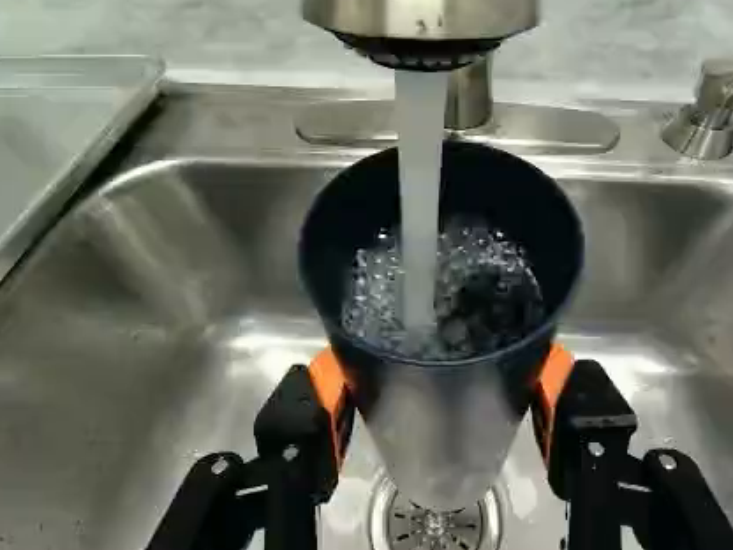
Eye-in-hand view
more distant: the spot at pixel x=30, y=399 or the spot at pixel x=483, y=30:
spot at pixel x=30, y=399
depth of the soap pump at x=719, y=108 (cm):
26.2
Euclidean the sink drain at x=434, y=538–the spot at pixel x=168, y=251 (cm):
33.0
further back: the spot at pixel x=196, y=533 or the spot at pixel x=168, y=251:
spot at pixel x=168, y=251
distance between the soap pump at x=719, y=108 and the spot at pixel x=483, y=30 (cm):
30.7
depth separation the spot at pixel x=705, y=66 to the sink drain at x=434, y=538 (cm):
9.2
the spot at pixel x=372, y=131 distance from lens (cm):
33.5
